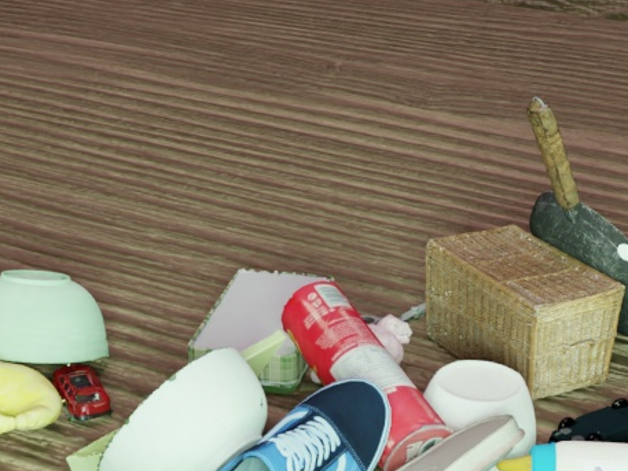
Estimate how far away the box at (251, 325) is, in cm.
131.3
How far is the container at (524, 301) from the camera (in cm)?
129.2
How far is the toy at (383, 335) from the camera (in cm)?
126.6
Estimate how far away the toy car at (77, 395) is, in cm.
119.3
